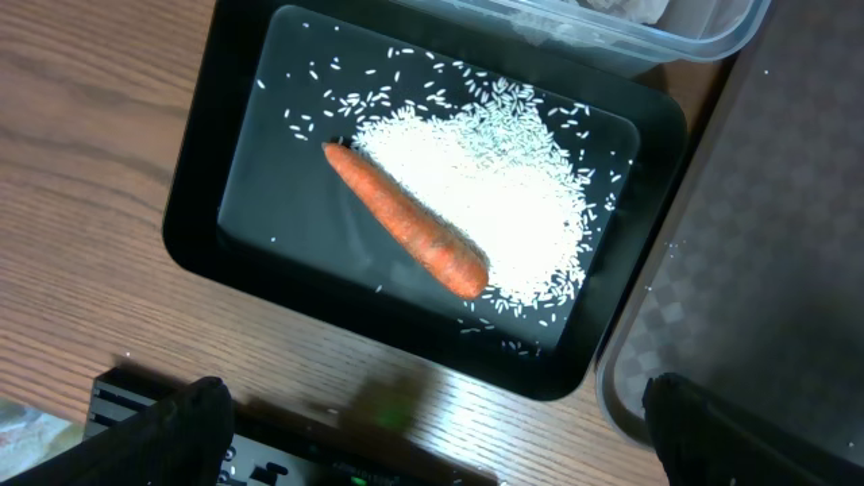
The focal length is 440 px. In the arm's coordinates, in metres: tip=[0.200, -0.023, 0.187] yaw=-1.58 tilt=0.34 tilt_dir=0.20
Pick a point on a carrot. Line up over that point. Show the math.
Carrot: at (446, 255)
Going straight down, the gripper lands at: (454, 264)
Error right in the image ≈ -0.005 m
Error up in the image ≈ 0.006 m
Image right, in the arm's axes = (cos(yaw), sin(yaw)) = (cos(-1.58), sin(-1.58)) = (-0.009, -1.000)
Image up, in the arm's axes = (-sin(yaw), cos(yaw)) = (1.000, -0.009)
Move = error right * image right + error up * image up = -0.005 * (-0.009, -1.000) + 0.006 * (1.000, -0.009) = (0.006, 0.005) m
Goal = tip + move = (0.200, -0.023) + (0.006, 0.005) = (0.206, -0.018) m
Distance to move = sqrt(0.006^2 + 0.005^2) = 0.008 m
Lined up already (within 0.02 m)? 0.008 < 0.02, so yes
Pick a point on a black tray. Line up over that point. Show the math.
Black tray: at (230, 242)
Going straight down, the gripper lands at: (454, 264)
Error right in the image ≈ -0.158 m
Error up in the image ≈ 0.009 m
Image right, in the arm's axes = (cos(yaw), sin(yaw)) = (cos(-1.58), sin(-1.58)) = (-0.009, -1.000)
Image up, in the arm's axes = (-sin(yaw), cos(yaw)) = (1.000, -0.009)
Move = error right * image right + error up * image up = -0.158 * (-0.009, -1.000) + 0.009 * (1.000, -0.009) = (0.010, 0.158) m
Goal = tip + move = (0.200, -0.023) + (0.010, 0.158) = (0.210, 0.135) m
Distance to move = sqrt(0.010^2 + 0.158^2) = 0.158 m
Lined up already (within 0.02 m)? 0.158 >= 0.02, so no
